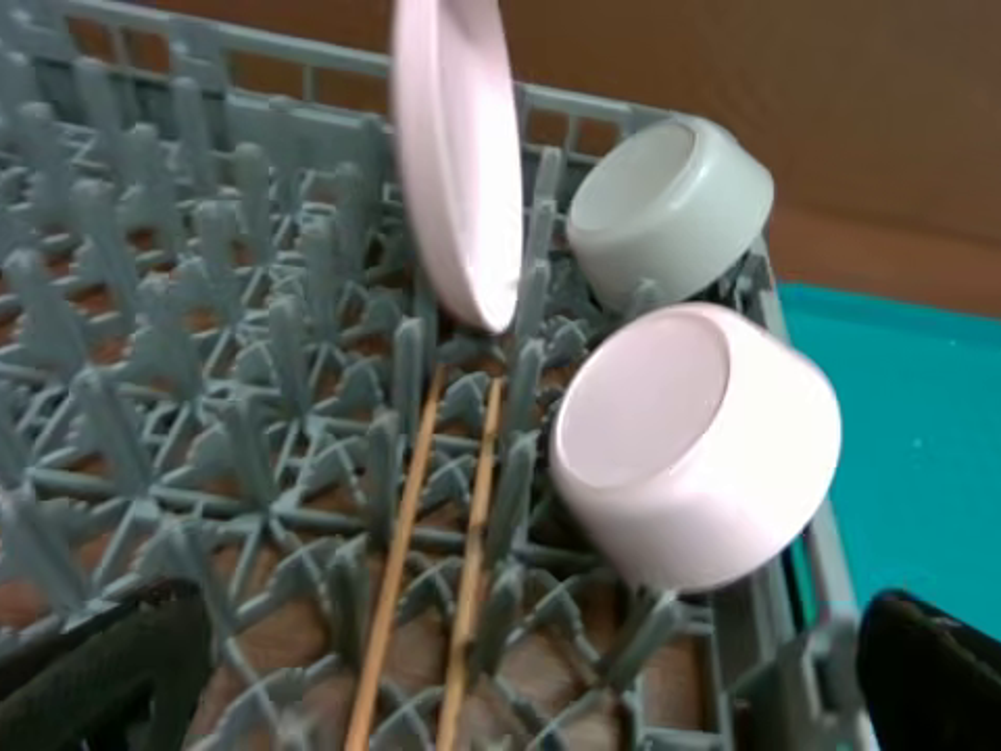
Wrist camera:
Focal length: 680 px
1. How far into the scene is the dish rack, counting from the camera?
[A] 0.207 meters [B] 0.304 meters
B
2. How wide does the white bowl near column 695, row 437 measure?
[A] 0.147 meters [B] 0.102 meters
B
